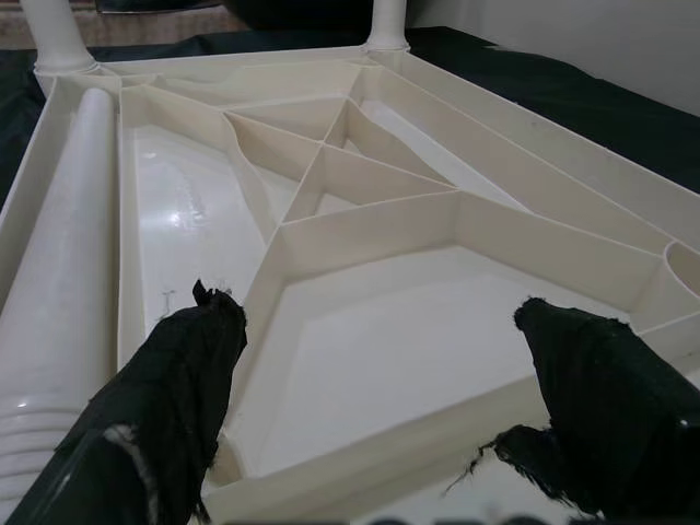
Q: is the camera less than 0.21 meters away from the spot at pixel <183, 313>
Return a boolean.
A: true
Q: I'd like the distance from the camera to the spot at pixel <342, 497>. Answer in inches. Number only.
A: 5.2
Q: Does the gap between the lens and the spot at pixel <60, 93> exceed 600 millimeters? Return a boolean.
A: false
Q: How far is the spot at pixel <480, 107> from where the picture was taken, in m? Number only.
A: 0.378
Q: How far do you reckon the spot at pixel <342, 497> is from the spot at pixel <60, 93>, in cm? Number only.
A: 40.0
